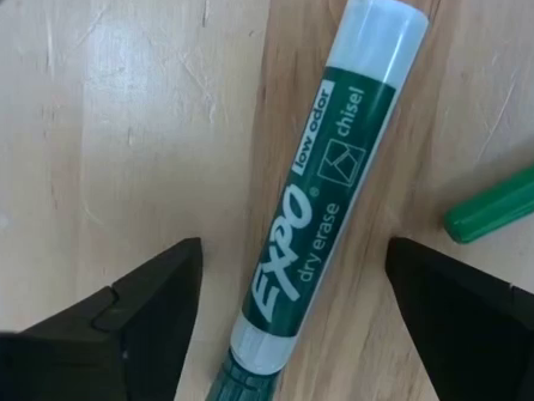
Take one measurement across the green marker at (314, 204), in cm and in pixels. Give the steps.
Physical span ≈ 1.6 cm
Endpoints: (281, 193), (349, 217)
Span in the image = √((349 − 281)² + (217 − 193)²) = 72 px
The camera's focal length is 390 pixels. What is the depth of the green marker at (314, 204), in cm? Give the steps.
Depth = focal length × physical span / span in the image = 390 × 1.6 / 72 = 8.7 cm
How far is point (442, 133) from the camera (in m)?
0.100
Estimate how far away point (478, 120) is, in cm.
9.9
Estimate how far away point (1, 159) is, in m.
0.100
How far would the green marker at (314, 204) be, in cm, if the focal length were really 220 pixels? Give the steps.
Depth = focal length × physical span / span in the image = 220 × 1.6 / 72 = 4.9 cm
